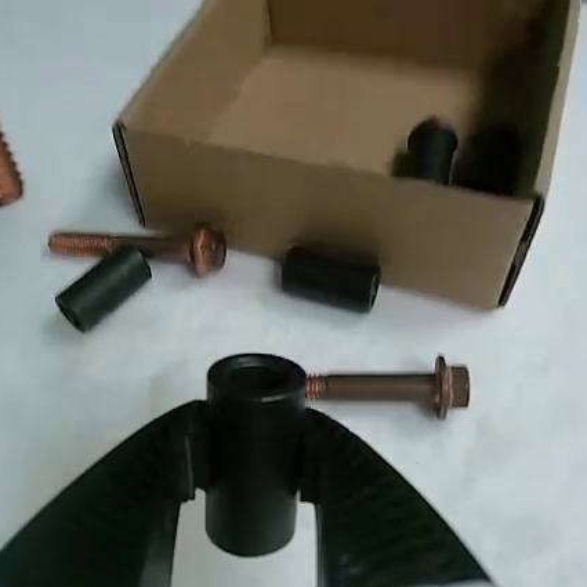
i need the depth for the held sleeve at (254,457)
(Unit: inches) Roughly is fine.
~5 inches
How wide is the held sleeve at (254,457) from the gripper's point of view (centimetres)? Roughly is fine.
~2 centimetres
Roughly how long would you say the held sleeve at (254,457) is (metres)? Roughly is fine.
~0.04 metres
